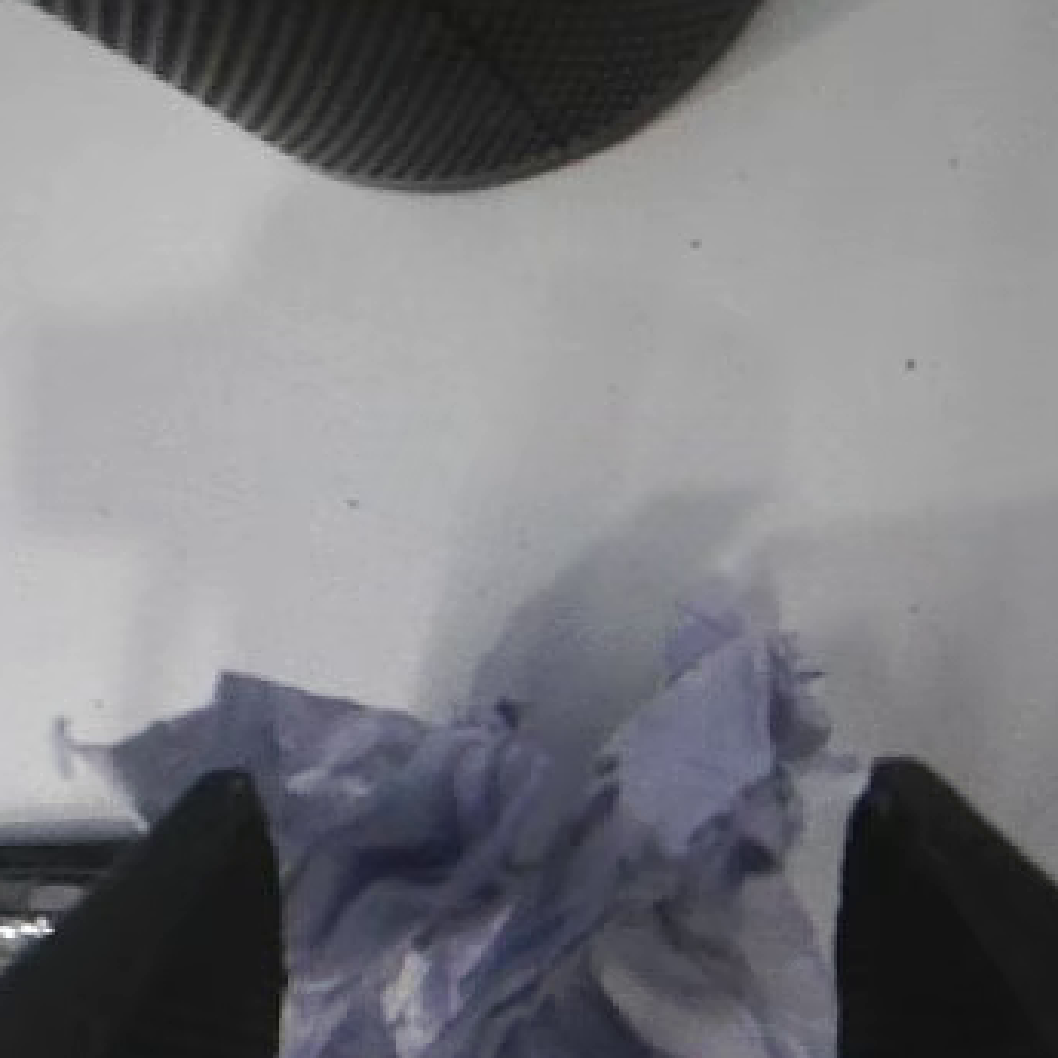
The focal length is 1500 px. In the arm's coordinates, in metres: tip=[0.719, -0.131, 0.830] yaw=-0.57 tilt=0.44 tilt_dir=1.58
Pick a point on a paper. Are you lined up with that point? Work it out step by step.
Paper: at (556, 1047)
Where the gripper would land: (632, 707)
Gap right in the image: about -0.002 m
Gap up in the image: about -0.026 m
Image right, in the arm's axes = (cos(yaw), sin(yaw)) = (cos(-0.57), sin(-0.57)) = (0.842, -0.540)
Image up, in the arm's axes = (-sin(yaw), cos(yaw)) = (0.540, 0.842)
Move = gap right * image right + gap up * image up = -0.002 * (0.842, -0.540) + (-0.026) * (0.540, 0.842) = (-0.016, -0.021) m
Goal = tip + move = (0.719, -0.131) + (-0.016, -0.021) = (0.703, -0.152) m
Distance to move = sqrt((-0.016)^2 + (-0.021)^2) = 0.026 m
Lined up (within 0.02 m)? 0.026 >= 0.02, so no
